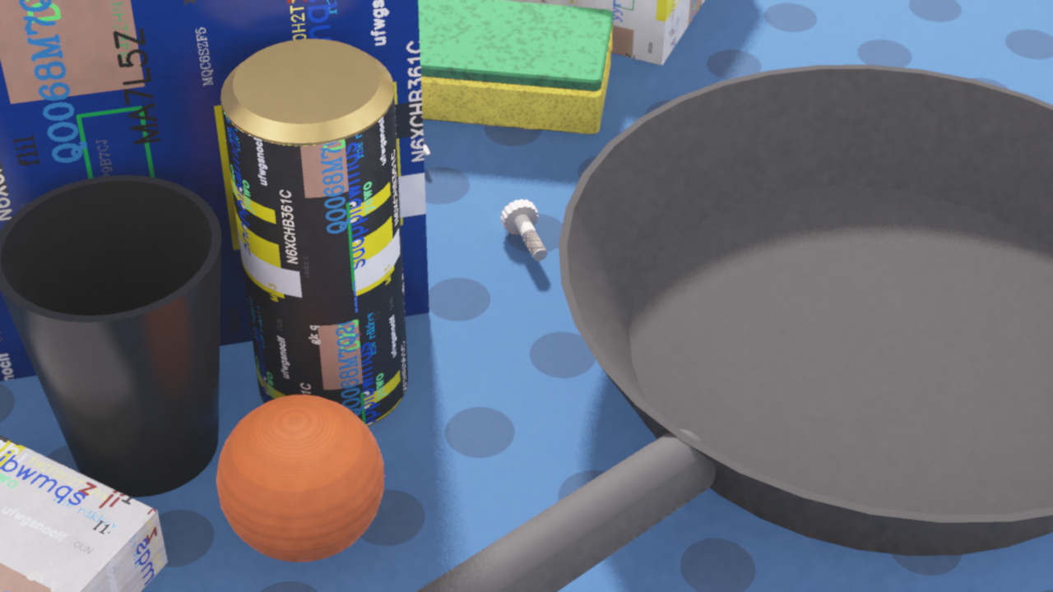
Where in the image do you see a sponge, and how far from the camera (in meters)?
(514,64), 0.719 meters

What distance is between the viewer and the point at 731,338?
63.4cm

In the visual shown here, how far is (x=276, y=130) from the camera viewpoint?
51.2 cm

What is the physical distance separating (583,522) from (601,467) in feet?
0.291

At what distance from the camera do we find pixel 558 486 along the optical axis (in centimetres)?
58.5

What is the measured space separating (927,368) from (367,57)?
9.26 inches

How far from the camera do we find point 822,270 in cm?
66.3

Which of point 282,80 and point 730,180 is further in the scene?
point 730,180

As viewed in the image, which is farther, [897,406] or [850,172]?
[850,172]

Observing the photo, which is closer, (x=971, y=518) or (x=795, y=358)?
(x=971, y=518)

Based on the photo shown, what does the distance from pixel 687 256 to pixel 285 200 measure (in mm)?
196

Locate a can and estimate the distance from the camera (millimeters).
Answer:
(320,223), 533 millimeters

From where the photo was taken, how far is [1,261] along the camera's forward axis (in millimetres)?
531

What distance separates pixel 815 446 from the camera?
0.595 metres

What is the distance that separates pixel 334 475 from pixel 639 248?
18.1cm

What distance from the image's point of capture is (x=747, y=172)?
692 mm

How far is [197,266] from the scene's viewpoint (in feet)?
1.863

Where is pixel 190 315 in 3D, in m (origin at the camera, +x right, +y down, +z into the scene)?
(-0.103, 0.006, 0.530)

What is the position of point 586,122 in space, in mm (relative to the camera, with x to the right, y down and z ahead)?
(25, -73, 726)
